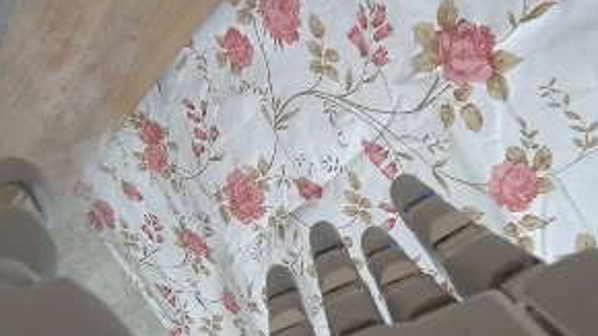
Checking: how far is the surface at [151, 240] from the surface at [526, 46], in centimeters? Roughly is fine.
About 74 centimeters apart.
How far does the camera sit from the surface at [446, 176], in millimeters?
Estimated at 508 millimeters.
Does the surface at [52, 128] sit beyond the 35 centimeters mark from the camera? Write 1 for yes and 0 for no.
1
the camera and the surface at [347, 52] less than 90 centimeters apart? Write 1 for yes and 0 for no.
1
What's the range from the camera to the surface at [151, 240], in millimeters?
I'd say 911 millimeters.
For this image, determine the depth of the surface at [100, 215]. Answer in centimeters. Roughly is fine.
It's about 95 centimeters away.
